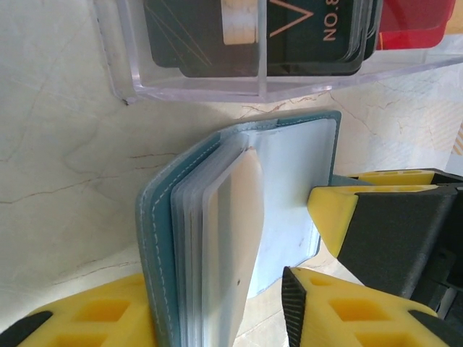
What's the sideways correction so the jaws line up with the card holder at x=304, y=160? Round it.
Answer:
right: 4 cm
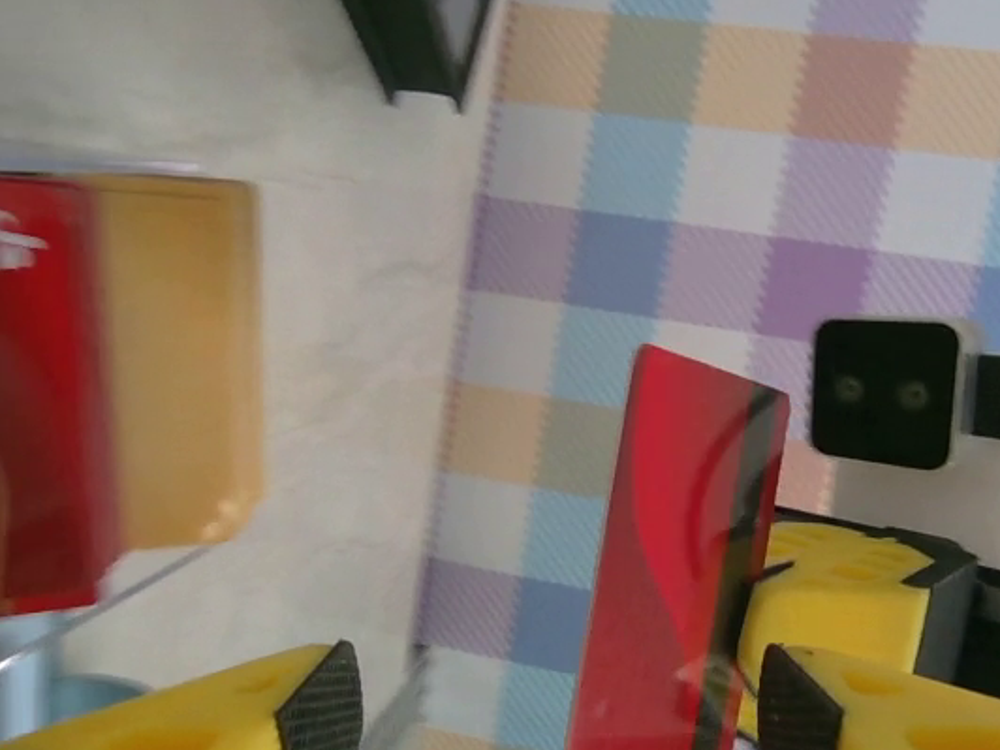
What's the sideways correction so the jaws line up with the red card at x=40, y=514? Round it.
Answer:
left: 11 cm
